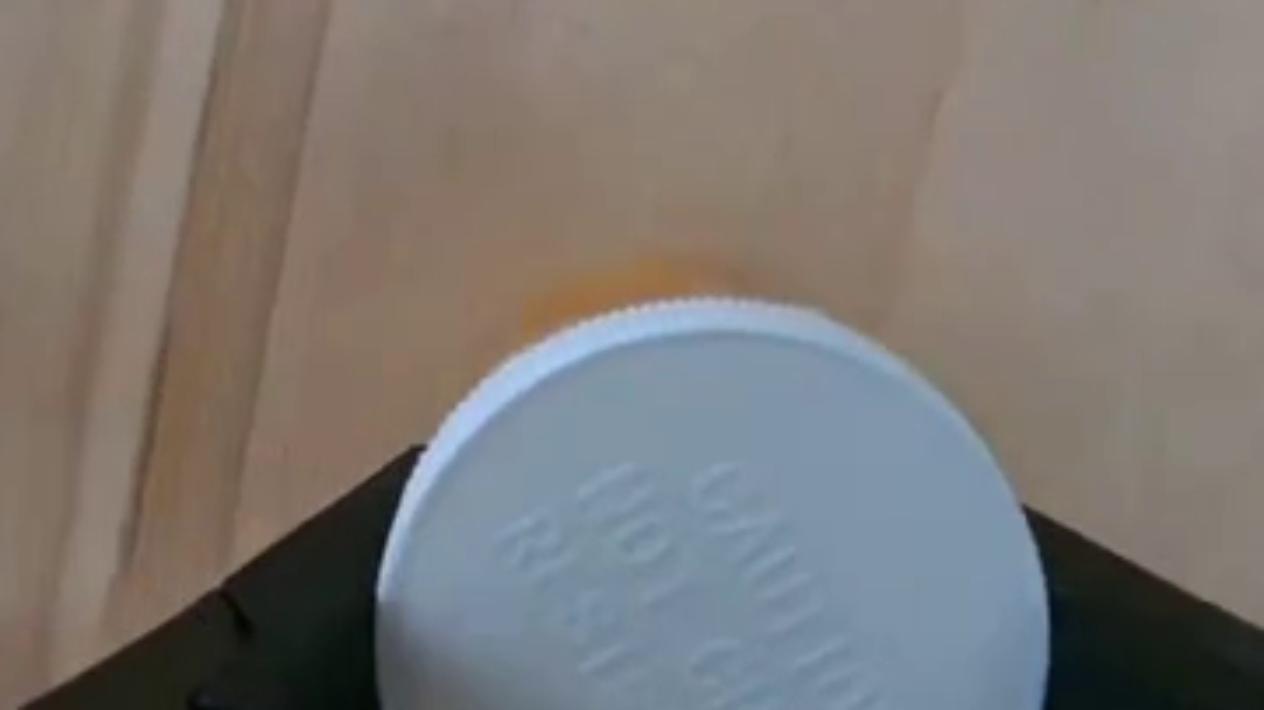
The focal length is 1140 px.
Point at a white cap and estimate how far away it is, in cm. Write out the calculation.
Pixel: (712, 582)
Opposite edges: (379, 619), (1045, 619)
Apparent span = 1045 - 379 = 666 px
Real span ~ 4.4 cm
Distance = focal length * real span / apparent span = 1140 * 4.4 / 666 = 7.5 cm
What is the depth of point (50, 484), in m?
0.13
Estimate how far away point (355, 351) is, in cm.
13.6
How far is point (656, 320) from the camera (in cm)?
7.3
